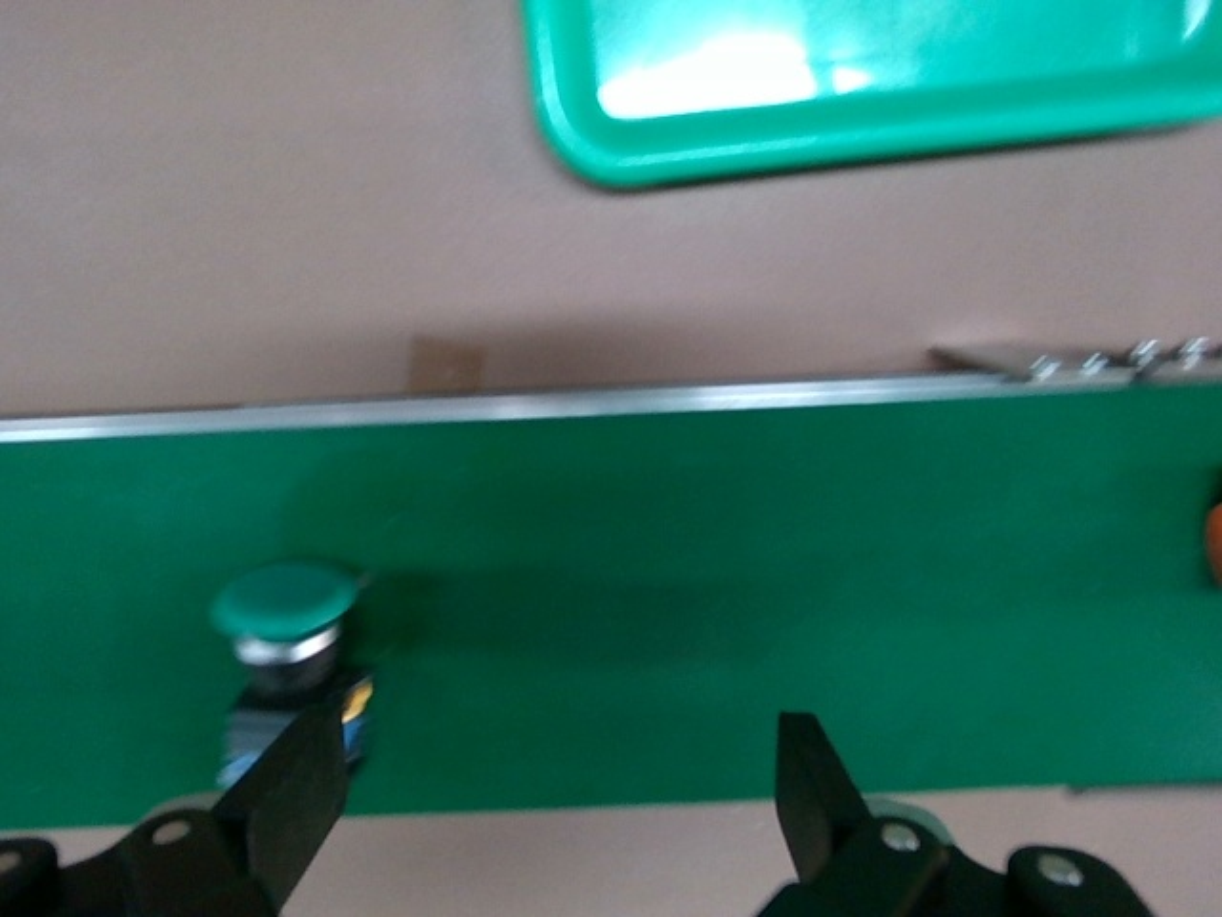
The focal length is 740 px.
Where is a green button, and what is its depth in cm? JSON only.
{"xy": [291, 600], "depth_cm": 22.7}
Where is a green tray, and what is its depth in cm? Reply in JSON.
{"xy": [655, 90], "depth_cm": 25.9}
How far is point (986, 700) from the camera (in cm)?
25.4
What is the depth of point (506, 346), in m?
0.287
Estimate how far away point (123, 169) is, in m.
0.267
